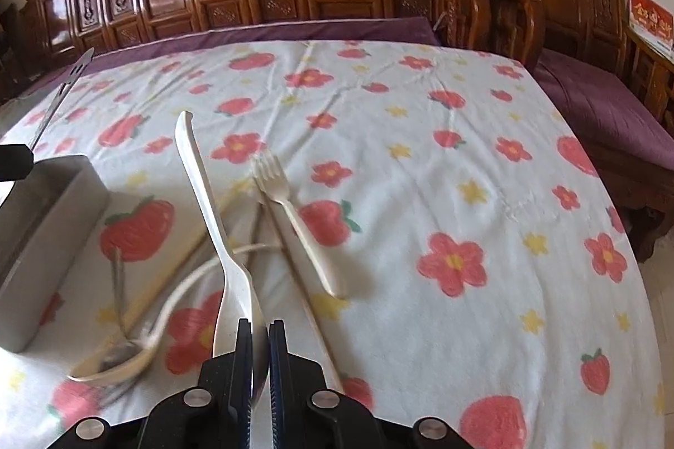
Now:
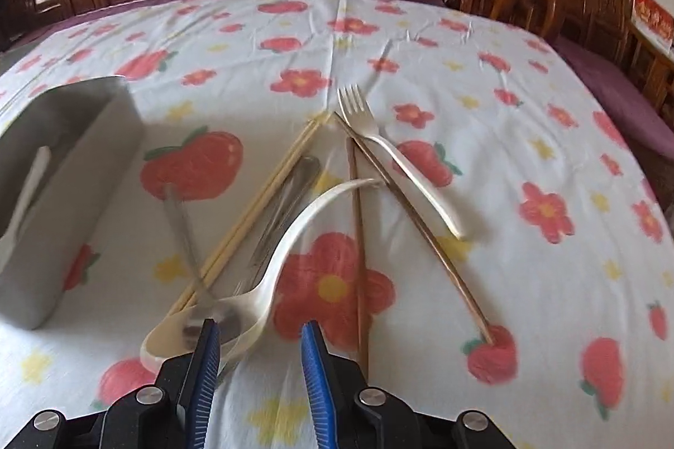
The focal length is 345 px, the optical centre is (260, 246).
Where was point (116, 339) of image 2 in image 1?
[65, 363]
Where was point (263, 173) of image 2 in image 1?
[183, 239]
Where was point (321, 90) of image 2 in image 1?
[253, 155]
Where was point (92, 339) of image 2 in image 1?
[52, 362]
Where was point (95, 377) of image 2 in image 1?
[50, 388]
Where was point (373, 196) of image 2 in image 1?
[265, 258]
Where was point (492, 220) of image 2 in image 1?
[380, 277]
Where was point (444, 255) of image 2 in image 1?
[313, 313]
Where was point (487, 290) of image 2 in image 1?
[353, 345]
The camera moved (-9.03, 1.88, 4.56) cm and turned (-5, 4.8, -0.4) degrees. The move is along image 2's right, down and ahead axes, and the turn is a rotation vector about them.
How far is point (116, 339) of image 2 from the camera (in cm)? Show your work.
Match in image 1: (65, 363)
Lens distortion: too large to triangulate
Depth ~ 17.6 cm
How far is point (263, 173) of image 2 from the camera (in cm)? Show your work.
Match in image 1: (183, 239)
Lens distortion: small
Without the rotation = (183, 239) rotated by (5, -4.8, 0.4) degrees = (152, 208)
Disparity in x = 152 - 263 = -111 px
Pixels from centre = 152 - 260 = -108 px
Depth = (focal length * move right - pixels from centre * move ahead) / disparity = (345 * (-9.03) - (-108) * 4.56) / (-111) = (-3115.35 - (-492.48)) / (-111) = -2622.87 / (-111) = 23.6 cm
